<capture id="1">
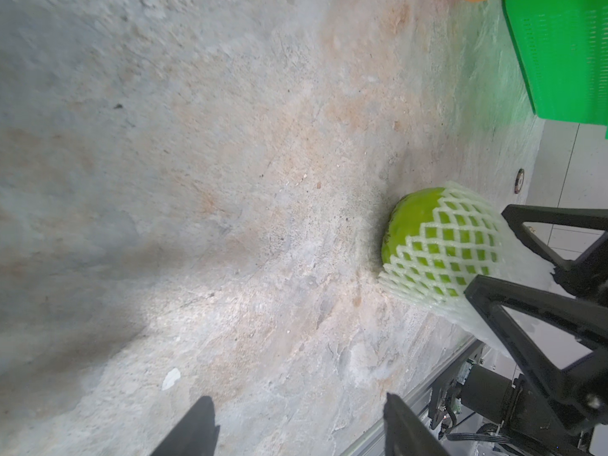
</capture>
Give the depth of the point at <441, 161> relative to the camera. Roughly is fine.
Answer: About 27cm from the camera.
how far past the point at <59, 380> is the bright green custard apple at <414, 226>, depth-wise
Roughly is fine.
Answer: I'd say 10cm.
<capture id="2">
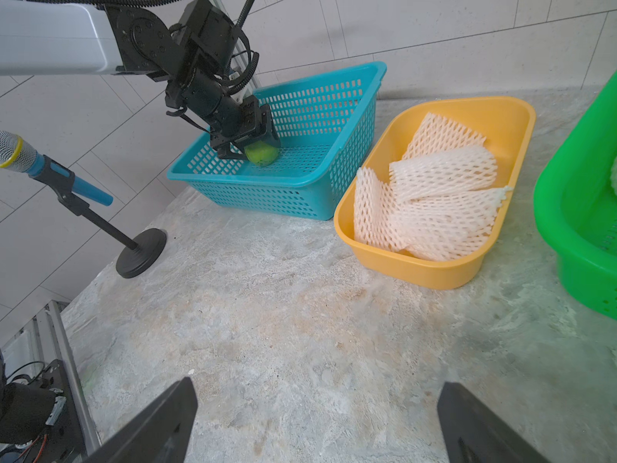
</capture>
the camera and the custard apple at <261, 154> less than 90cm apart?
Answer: yes
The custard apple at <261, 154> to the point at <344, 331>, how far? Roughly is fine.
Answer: 37cm or so.
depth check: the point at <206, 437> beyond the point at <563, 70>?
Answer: no
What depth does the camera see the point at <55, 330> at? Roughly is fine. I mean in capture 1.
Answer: About 9cm from the camera.
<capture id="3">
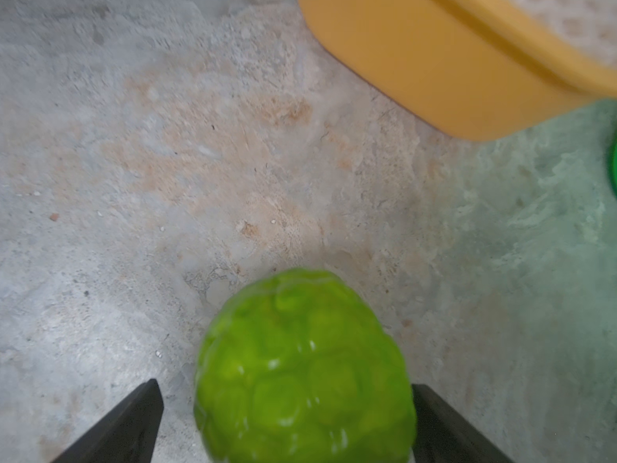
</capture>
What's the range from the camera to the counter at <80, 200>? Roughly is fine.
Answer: 11cm, roughly.
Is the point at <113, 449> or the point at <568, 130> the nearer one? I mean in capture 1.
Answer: I'd say the point at <113, 449>.
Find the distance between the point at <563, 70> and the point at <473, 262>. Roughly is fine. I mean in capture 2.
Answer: It comes to 38cm.
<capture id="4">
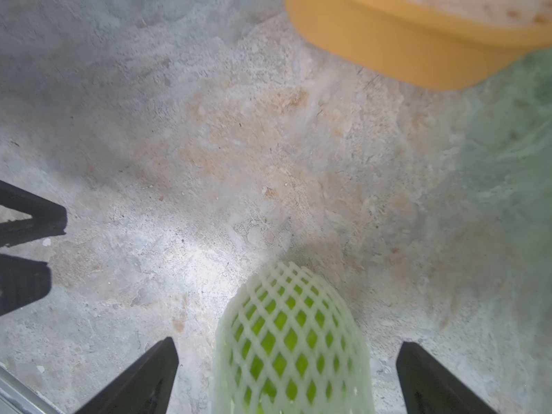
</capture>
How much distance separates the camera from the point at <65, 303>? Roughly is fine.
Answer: Estimated at 21cm.
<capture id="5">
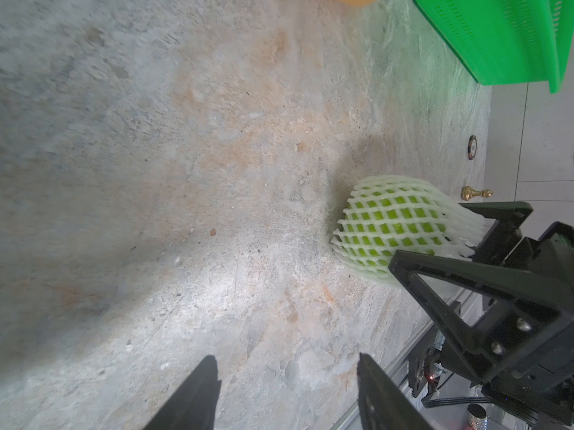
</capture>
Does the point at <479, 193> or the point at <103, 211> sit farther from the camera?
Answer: Probably the point at <479, 193>.
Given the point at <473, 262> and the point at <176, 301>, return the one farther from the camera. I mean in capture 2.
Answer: I'd go with the point at <176, 301>.
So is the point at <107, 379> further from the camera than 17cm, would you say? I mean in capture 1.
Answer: no
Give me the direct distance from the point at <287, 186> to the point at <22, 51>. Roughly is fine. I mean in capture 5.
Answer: I'd say 13cm.
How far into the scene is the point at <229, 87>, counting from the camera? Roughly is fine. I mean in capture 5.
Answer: Around 14cm.
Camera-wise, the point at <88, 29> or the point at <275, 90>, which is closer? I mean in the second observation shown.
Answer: Pretty sure it's the point at <88, 29>.
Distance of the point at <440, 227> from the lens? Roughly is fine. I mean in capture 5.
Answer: I'd estimate 17cm.
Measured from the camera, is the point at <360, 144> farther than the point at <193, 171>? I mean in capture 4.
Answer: no
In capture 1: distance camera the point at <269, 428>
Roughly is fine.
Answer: 17cm, roughly.
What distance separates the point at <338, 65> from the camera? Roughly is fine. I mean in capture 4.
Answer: Approximately 16cm.
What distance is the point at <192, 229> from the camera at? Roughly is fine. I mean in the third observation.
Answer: The point at <192, 229> sits about 12cm away.
